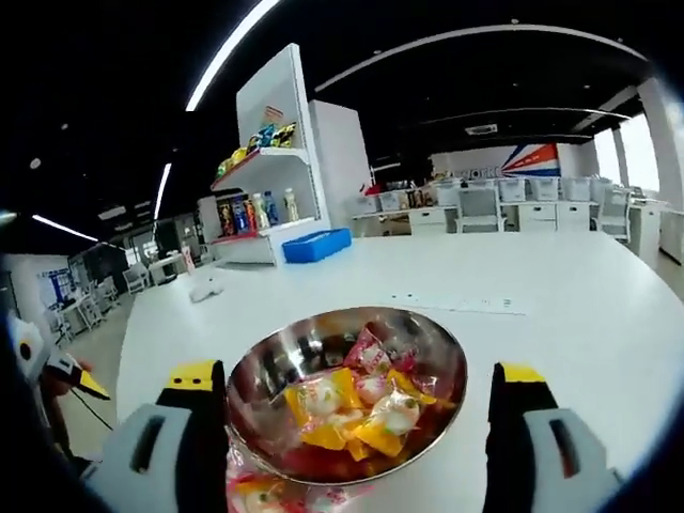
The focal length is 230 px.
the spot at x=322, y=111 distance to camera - 267.1 cm
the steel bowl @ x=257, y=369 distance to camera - 19.0 cm
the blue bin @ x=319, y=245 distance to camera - 90.0 cm
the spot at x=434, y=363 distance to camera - 16.7 cm
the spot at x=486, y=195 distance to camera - 177.4 cm
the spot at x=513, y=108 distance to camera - 303.4 cm
